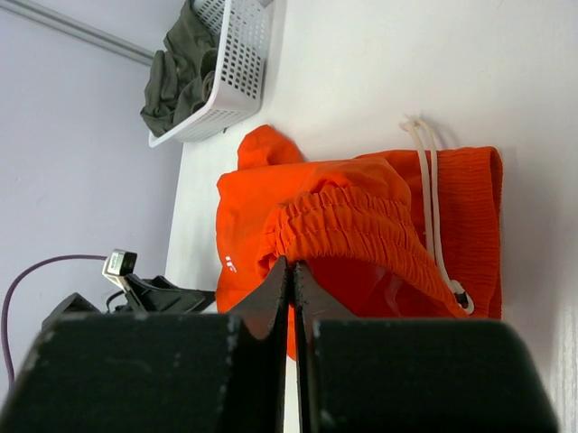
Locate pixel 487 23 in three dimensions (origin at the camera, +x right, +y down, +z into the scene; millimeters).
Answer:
(173, -174, 310)

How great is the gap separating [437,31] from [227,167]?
17.50 inches

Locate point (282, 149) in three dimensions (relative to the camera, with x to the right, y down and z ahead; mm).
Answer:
(-16, -101, 515)

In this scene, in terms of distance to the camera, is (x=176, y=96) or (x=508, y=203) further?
(x=176, y=96)

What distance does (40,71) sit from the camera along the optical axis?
772 millimetres

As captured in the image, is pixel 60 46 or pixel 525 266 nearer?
pixel 525 266

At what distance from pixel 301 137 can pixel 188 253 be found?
16.39 inches

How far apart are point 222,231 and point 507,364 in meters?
0.555

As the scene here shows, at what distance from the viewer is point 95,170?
2.755 feet

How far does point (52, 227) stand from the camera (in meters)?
0.789

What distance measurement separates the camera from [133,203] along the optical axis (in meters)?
0.891

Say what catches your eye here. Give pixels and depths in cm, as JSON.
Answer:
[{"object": "gathered waistband", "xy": [361, 225], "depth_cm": 17.5}, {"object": "white drawstring", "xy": [429, 180], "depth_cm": 30.0}]

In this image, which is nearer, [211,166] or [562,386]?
[562,386]

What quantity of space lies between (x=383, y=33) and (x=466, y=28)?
0.354ft

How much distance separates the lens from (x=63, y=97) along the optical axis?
799 millimetres

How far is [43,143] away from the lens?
777mm

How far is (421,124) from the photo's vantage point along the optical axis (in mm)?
343

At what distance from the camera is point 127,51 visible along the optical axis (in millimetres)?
865
